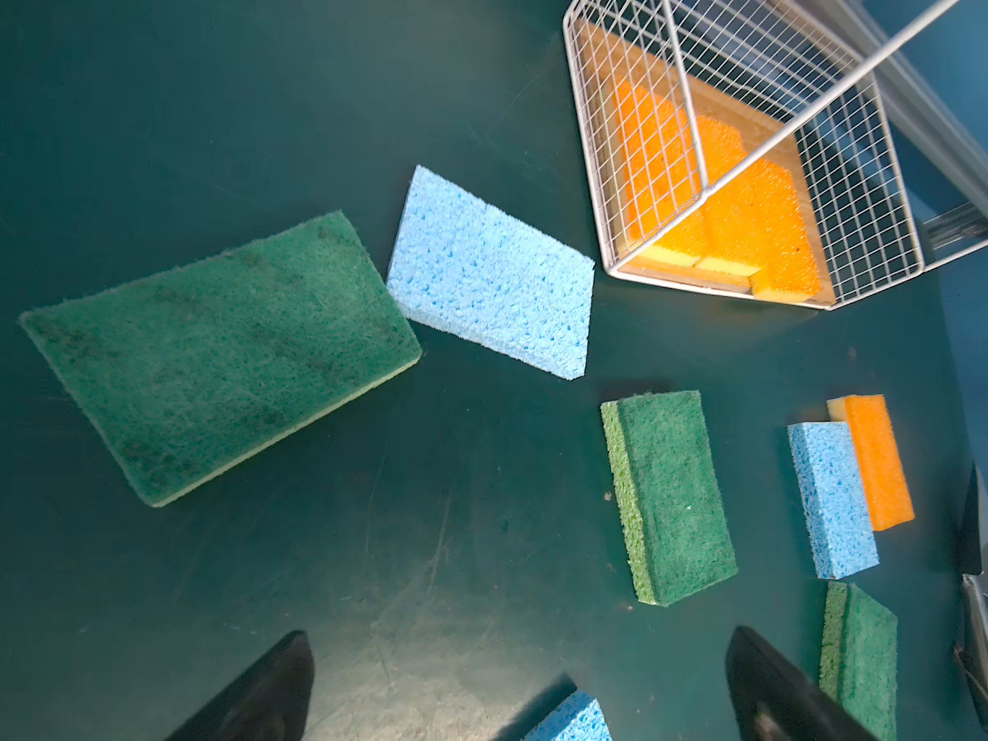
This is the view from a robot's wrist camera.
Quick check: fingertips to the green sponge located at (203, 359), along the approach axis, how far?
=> Approximately 8.1 cm.
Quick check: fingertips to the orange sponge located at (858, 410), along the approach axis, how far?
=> Approximately 26.7 cm.
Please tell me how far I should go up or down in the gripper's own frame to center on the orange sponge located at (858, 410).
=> 9.4 cm down.
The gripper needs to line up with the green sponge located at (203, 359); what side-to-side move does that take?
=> 11.8 cm to the left.
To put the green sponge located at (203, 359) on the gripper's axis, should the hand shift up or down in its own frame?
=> Up.
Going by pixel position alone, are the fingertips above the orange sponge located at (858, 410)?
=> Nope.
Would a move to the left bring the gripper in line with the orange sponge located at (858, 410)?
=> Nope.
